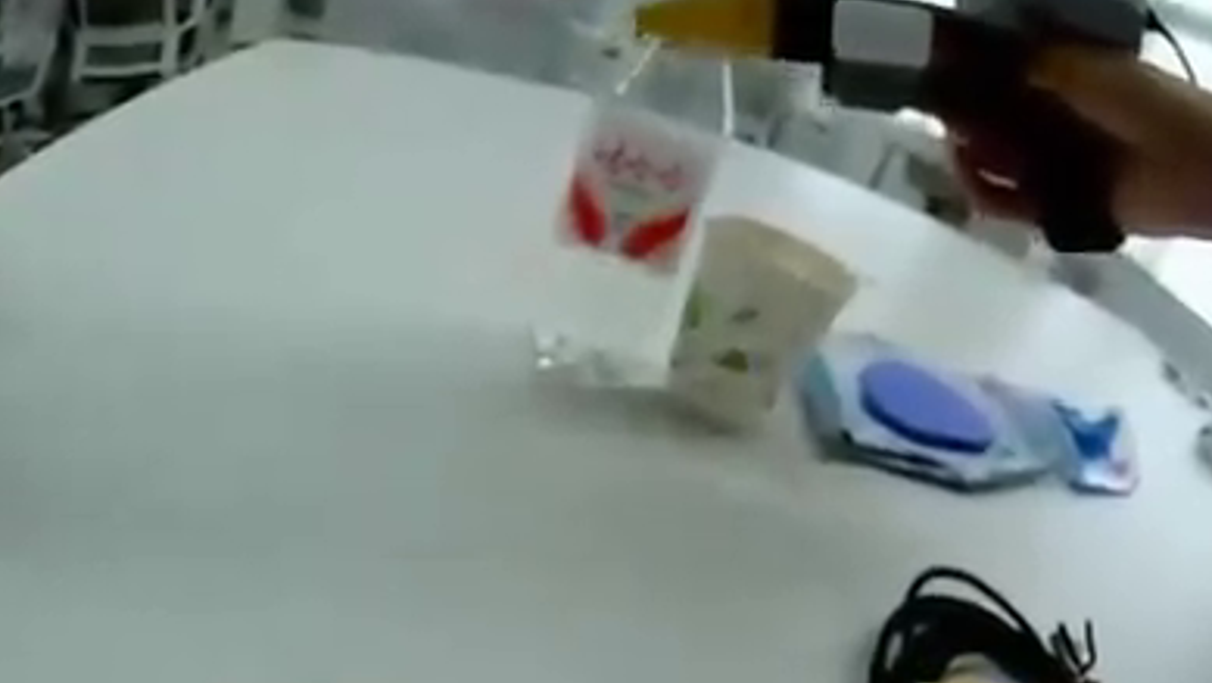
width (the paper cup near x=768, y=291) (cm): 5.4
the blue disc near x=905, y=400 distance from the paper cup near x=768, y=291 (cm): 16.5
